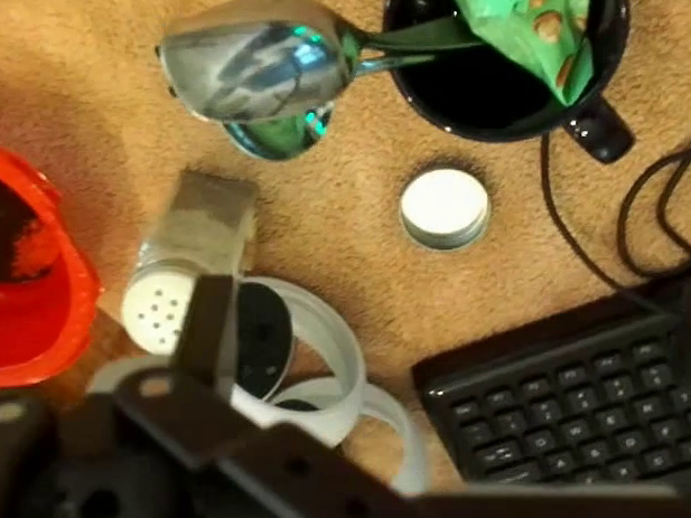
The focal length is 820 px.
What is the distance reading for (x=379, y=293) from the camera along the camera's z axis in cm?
43.4

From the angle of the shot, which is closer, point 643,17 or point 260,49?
point 260,49

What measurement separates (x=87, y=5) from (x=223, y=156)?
9.5 centimetres

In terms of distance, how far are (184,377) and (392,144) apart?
0.292 meters

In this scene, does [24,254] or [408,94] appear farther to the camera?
[24,254]

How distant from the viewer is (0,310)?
1.429ft

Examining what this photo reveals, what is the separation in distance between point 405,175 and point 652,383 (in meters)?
0.165

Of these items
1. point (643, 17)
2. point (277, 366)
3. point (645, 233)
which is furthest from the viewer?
point (277, 366)

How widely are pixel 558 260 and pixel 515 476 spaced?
0.126 m

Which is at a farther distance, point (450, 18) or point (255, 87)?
point (450, 18)

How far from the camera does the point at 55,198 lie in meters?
0.361

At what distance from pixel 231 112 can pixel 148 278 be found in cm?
11.3

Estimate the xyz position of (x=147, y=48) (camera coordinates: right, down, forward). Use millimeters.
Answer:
(-94, -100, 380)

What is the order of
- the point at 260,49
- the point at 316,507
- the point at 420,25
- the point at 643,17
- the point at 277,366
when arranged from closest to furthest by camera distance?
the point at 316,507, the point at 260,49, the point at 420,25, the point at 643,17, the point at 277,366

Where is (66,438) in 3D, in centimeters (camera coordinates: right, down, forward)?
(-3.8, 2.4, 11.1)

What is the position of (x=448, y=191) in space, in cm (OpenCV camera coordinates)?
(4.9, -3.3, 40.0)

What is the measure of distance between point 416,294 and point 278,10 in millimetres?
224

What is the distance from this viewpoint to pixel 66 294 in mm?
411

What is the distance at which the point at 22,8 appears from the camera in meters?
0.373

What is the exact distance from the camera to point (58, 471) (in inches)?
4.26

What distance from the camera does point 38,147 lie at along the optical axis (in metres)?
0.403

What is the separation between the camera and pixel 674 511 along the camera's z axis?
9.7 centimetres

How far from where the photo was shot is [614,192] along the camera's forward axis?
0.399 meters
